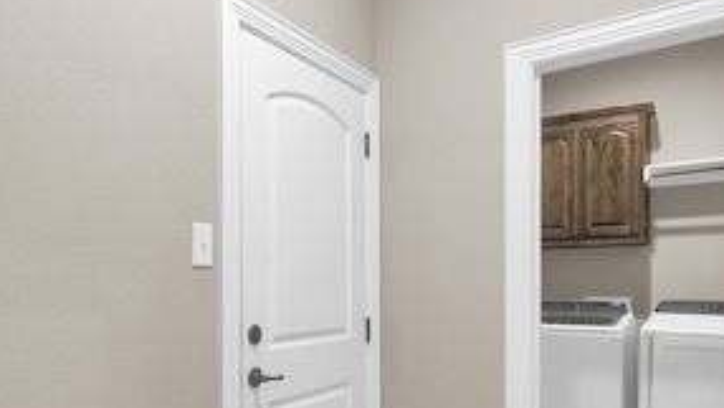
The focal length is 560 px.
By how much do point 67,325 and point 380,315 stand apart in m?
1.51

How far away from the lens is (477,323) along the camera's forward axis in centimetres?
226

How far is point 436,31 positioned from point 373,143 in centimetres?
50

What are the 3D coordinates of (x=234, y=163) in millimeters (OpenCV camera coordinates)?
(-404, -113, 1716)

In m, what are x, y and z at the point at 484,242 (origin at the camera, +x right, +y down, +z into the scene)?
(0.45, 0.17, 2.28)

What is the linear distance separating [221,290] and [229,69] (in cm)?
67

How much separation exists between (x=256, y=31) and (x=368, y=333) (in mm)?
1255

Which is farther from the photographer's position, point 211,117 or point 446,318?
point 446,318

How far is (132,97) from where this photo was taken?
1.41m

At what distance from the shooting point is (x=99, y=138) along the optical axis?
1309mm

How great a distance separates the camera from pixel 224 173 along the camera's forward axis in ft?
5.48

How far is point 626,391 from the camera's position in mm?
3430

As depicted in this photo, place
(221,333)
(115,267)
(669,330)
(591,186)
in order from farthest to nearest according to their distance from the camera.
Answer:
(591,186) > (669,330) > (221,333) > (115,267)

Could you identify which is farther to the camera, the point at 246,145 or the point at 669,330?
the point at 669,330

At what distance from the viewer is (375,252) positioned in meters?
2.44

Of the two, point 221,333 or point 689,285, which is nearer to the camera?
point 221,333

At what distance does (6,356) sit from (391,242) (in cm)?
168

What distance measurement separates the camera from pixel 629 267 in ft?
13.3

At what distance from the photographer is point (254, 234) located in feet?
5.84

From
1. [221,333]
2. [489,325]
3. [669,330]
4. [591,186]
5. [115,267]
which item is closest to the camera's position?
[115,267]

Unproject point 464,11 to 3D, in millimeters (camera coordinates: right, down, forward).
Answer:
(368, -730, 2479)

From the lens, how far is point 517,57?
7.67ft

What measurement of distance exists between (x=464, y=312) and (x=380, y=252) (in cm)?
44
